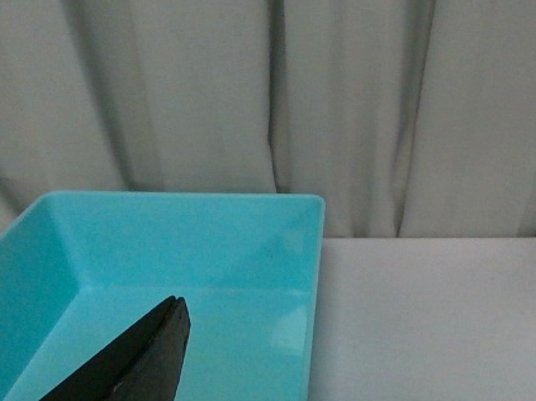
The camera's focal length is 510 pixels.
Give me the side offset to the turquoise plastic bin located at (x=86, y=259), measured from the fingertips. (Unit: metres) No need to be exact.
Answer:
Left by 0.24 metres.
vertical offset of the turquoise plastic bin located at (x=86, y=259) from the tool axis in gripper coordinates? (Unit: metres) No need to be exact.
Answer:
Down by 0.21 metres.
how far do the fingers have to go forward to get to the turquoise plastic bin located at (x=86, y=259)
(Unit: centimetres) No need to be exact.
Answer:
Around 29 centimetres.
